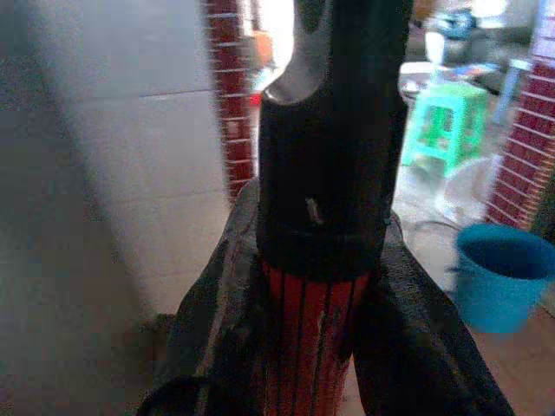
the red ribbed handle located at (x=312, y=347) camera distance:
6.9 cm.
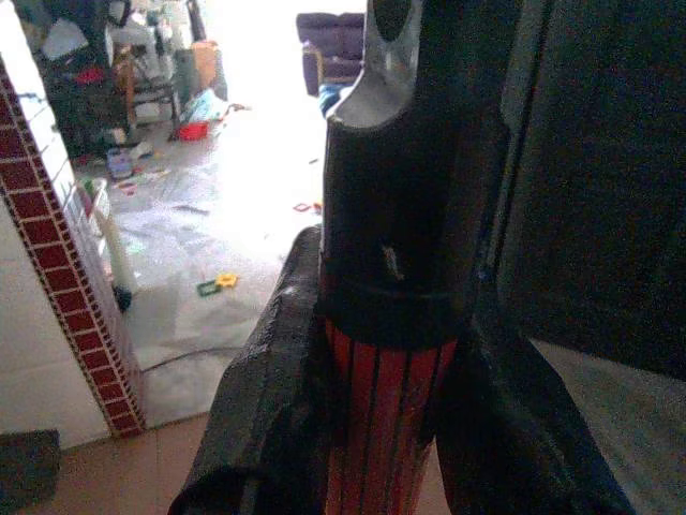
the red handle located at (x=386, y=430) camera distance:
6.9 cm.
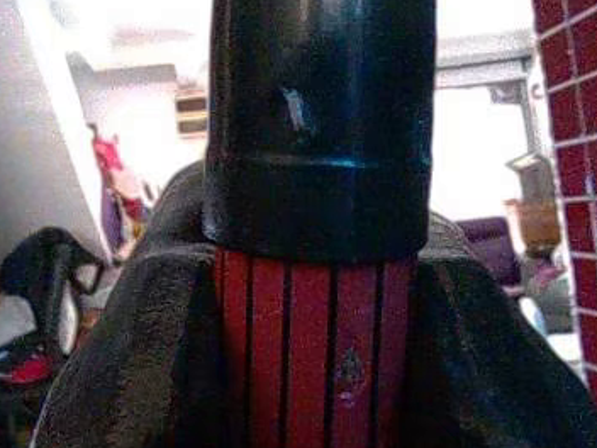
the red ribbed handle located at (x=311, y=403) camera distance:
6.6 cm.
